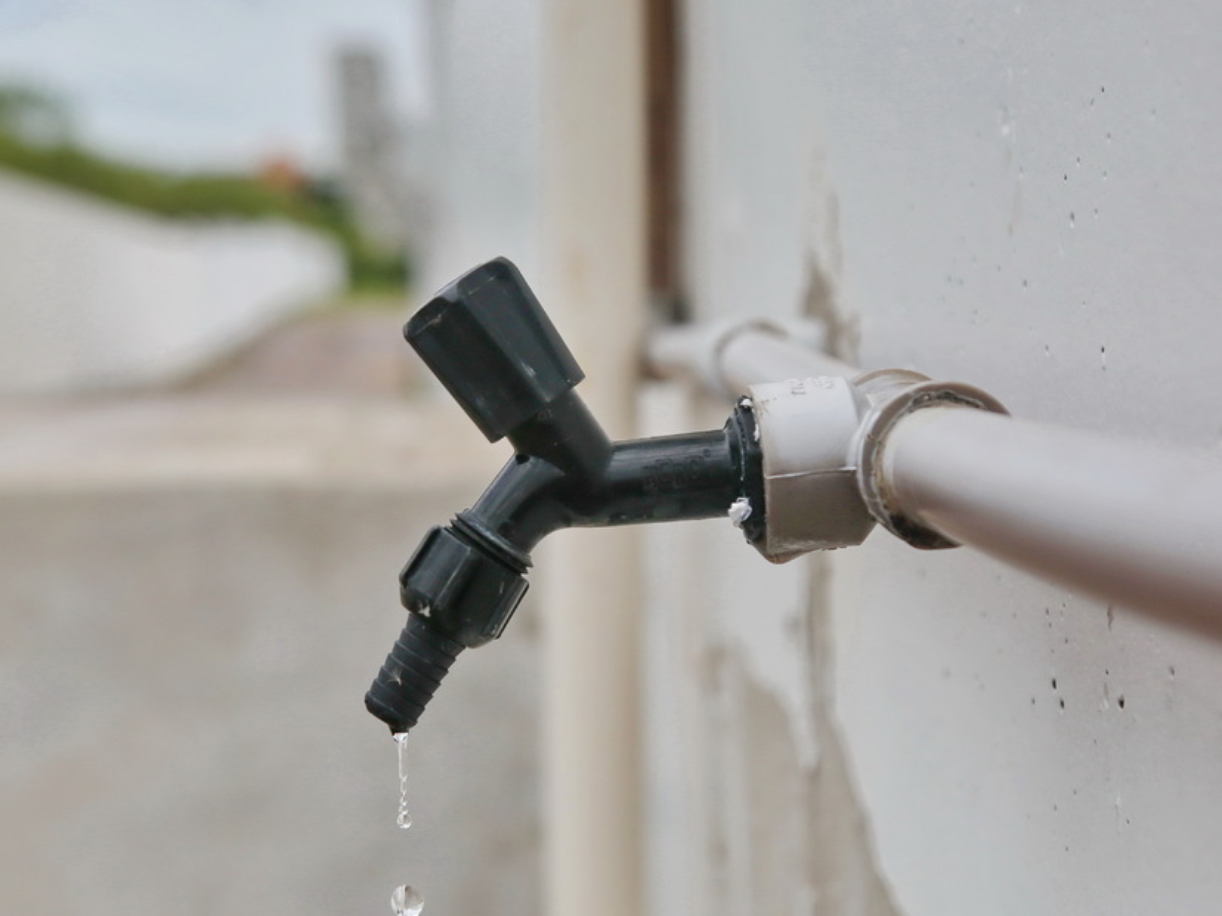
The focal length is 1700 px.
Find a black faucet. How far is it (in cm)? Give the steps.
Position in the image: (538, 477)
Opposite edges: (389, 727), (579, 368)
Apparent size = sqrt((579 - 389)**2 + (727 - 368)**2) = 406 px
Physical size ~ 10.4 cm
Distance = focal length * physical size / apparent size = 1700 * 10.4 / 406 = 43.5 cm
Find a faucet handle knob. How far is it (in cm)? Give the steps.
Position in the image: (494, 349)
Opposite edges: (446, 287), (541, 412)
Apparent size = sqrt((541 - 446)**2 + (412 - 287)**2) = 157 px
Physical size ~ 4.0 cm
Distance = focal length * physical size / apparent size = 1700 * 4.0 / 157 = 43.3 cm
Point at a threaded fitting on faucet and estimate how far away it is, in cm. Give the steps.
Position in the image: (411, 674)
Opposite edges: (386, 723), (435, 628)
Apparent size = sqrt((435 - 386)**2 + (723 - 628)**2) = 107 px
Physical size ~ 2.8 cm
Distance = focal length * physical size / apparent size = 1700 * 2.8 / 107 = 44.5 cm
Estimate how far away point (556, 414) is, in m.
0.44
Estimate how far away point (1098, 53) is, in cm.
39.6
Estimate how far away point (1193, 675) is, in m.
0.37
